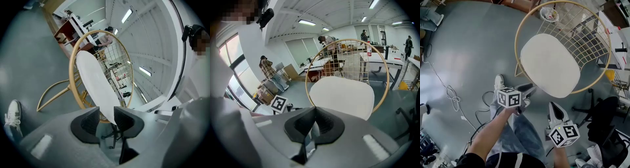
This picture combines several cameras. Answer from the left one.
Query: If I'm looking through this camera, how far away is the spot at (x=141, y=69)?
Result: 2879 millimetres
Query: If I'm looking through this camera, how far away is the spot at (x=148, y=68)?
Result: 2460 millimetres
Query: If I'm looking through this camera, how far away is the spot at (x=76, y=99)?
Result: 100 millimetres
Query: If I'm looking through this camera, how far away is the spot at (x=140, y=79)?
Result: 4257 millimetres
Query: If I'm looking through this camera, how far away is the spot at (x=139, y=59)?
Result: 3034 millimetres
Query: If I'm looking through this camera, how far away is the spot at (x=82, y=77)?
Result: 111 millimetres
